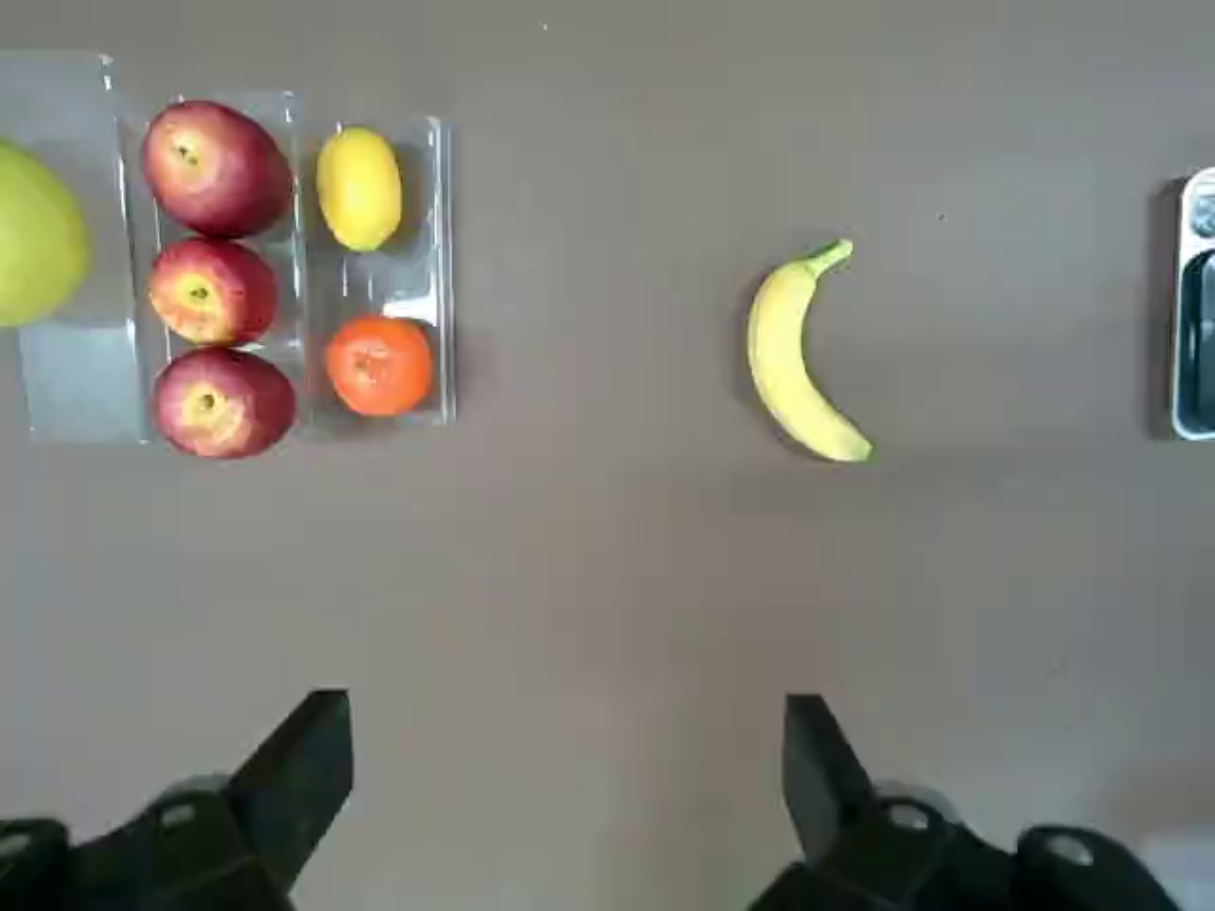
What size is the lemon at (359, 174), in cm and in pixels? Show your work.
True size: about 8.1 cm
Edge pixels: (359, 128), (359, 251)
Apparent size = 251 - 128 = 123 px
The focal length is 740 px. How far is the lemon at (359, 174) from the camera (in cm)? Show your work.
Depth = focal length * true size / apparent size = 740 * 8.1 / 123 = 48.7 cm
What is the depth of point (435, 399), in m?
0.61
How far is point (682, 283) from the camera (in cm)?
58.8
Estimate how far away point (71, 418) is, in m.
0.61
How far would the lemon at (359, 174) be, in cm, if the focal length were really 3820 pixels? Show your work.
Depth = focal length * true size / apparent size = 3820 * 8.1 / 123 = 251.6 cm
